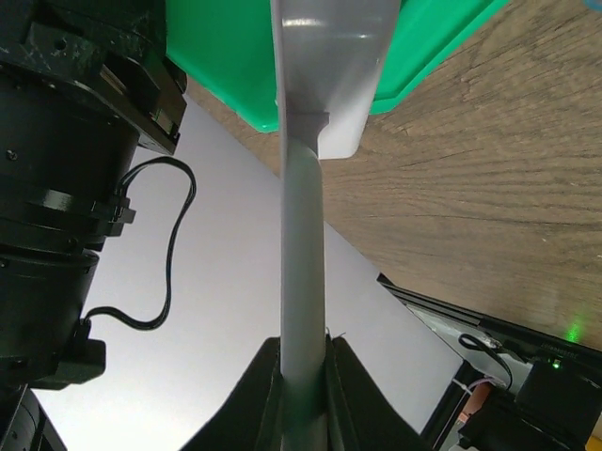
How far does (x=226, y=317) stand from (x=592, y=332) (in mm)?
426

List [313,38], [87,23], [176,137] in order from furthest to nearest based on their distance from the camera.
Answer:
1. [176,137]
2. [87,23]
3. [313,38]

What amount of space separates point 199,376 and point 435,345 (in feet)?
1.46

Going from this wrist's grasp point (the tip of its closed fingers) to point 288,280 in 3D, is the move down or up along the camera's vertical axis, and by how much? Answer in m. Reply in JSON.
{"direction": "up", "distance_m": 0.023}

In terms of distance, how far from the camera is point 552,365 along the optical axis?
1.182 feet

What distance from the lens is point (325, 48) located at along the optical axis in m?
0.08

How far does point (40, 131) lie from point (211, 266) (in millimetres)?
414

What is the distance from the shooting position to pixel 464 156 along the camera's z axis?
217mm

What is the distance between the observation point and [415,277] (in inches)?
18.87

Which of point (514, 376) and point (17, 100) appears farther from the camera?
point (514, 376)

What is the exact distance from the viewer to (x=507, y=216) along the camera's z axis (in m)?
0.24

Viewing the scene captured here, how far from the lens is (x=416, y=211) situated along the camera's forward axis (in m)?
0.32

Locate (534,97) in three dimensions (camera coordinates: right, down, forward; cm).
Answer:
(10.0, -5.5, 15.5)

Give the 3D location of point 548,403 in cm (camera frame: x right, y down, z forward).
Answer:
(23.6, 16.8, 34.3)

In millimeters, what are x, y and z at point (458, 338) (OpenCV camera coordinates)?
(260, 185, 595)

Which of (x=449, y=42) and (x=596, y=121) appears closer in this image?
(x=449, y=42)

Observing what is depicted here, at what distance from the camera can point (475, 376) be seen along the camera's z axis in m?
0.72

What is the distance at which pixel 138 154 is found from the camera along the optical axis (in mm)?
476

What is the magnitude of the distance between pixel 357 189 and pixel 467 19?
0.816 feet

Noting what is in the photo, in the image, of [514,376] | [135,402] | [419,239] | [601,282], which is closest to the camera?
[601,282]

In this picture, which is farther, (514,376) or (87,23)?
(514,376)

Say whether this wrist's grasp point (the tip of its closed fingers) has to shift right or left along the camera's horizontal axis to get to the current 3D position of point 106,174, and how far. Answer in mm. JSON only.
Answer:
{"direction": "left", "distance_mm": 76}

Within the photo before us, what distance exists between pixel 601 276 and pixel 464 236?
3.64 inches

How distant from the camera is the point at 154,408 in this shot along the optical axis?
0.51 meters

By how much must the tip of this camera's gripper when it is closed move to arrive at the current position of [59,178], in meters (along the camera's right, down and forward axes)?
(-0.086, -0.051, 0.033)

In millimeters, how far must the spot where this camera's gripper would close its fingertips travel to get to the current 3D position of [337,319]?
536

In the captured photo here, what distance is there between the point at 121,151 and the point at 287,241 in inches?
3.96
